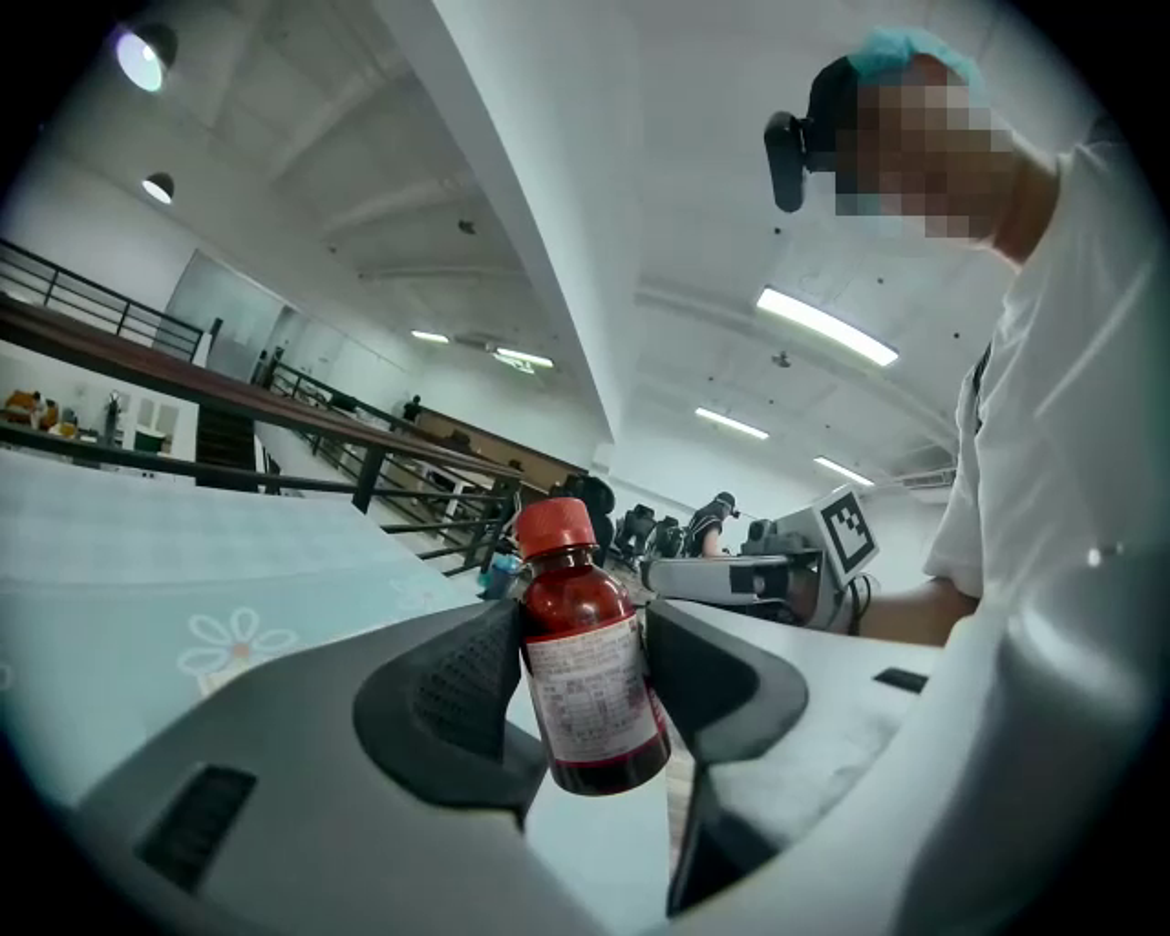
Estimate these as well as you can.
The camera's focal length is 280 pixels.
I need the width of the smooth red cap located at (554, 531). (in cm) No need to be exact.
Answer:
2
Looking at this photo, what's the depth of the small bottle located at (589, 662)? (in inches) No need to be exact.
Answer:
3
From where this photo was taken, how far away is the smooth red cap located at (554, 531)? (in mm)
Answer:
98
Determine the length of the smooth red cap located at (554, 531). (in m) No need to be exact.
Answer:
0.03
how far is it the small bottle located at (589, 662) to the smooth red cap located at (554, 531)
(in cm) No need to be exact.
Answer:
5
